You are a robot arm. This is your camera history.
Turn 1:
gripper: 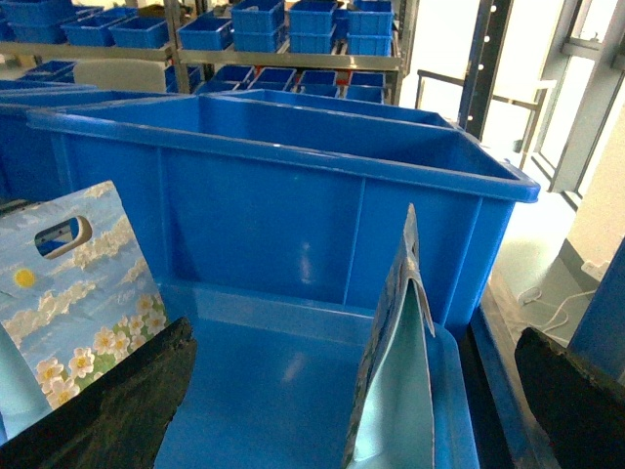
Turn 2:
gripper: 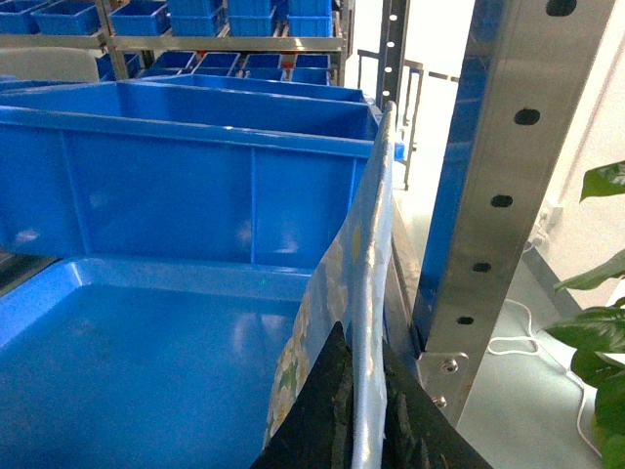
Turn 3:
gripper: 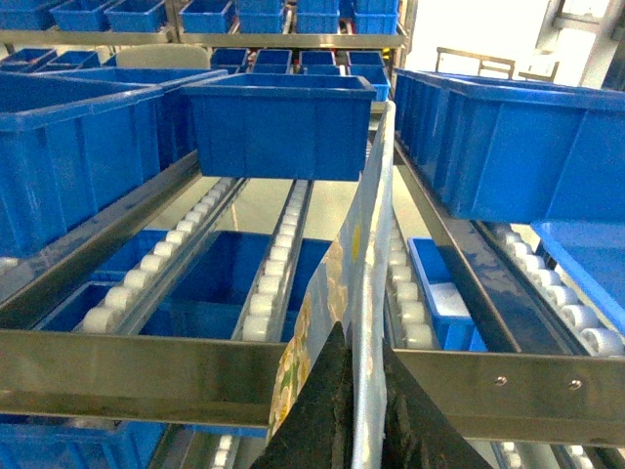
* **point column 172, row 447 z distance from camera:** 80.8 cm
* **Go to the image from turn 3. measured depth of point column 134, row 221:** 55.7 cm
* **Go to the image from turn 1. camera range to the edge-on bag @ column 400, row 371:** 20.9 cm
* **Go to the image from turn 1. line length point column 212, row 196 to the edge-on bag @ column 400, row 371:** 23.5 cm
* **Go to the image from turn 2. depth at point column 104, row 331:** 36.4 cm
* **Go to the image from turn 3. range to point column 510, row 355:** 29.9 cm
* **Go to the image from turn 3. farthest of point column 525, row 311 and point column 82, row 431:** point column 82, row 431
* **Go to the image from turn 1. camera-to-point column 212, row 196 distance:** 35.9 cm
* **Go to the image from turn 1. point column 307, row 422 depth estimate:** 29.6 cm
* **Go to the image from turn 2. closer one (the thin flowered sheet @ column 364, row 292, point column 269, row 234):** the thin flowered sheet @ column 364, row 292
